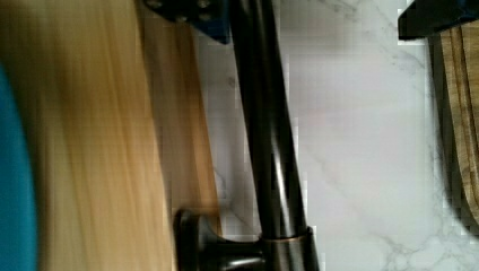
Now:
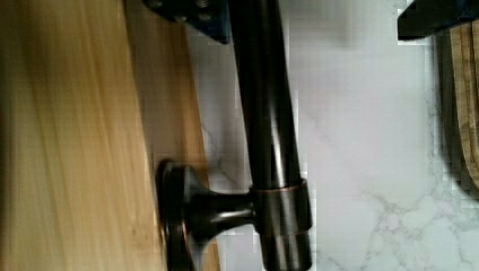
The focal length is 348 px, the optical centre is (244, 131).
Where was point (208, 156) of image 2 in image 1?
[220, 200]
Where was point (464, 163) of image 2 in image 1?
[466, 202]
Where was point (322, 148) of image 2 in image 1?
[329, 190]
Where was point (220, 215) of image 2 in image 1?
[232, 262]
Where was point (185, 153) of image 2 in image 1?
[199, 198]
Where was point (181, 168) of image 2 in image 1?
[195, 218]
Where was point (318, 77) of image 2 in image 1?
[323, 123]
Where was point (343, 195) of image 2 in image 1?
[351, 237]
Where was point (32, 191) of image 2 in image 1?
[66, 247]
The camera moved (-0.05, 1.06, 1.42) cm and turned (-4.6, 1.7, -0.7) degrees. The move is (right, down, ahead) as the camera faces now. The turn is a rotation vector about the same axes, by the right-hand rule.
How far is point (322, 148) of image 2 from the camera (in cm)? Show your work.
Same point in image 1: (329, 190)
Lens distortion: small
Corrected for the turn = (329, 190) rotated by (4.6, -1.7, 0.7) degrees = (317, 162)
Disparity in y = 162 - 148 = 14 px
Pixels from centre = 162 - 131 = 31 px
Depth = (focal length * move down - pixels from centre * move ahead) / disparity = (348 * 1.06 - 31 * 1.42) / 14 = (368.88 - 44.02) / 14 = 324.86 / 14 = 23.2 cm
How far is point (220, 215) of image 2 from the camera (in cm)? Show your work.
Same point in image 1: (232, 262)
Lens distortion: small
Corrected for the turn = (232, 262) rotated by (4.6, -1.7, 0.7) degrees = (221, 231)
Disparity in y = 231 - 215 = 16 px
Pixels from centre = 231 - 131 = 100 px
Depth = (focal length * move down - pixels from centre * move ahead) / disparity = (348 * 1.06 - 100 * 1.42) / 16 = (368.88 - 142) / 16 = 226.88 / 16 = 14.2 cm
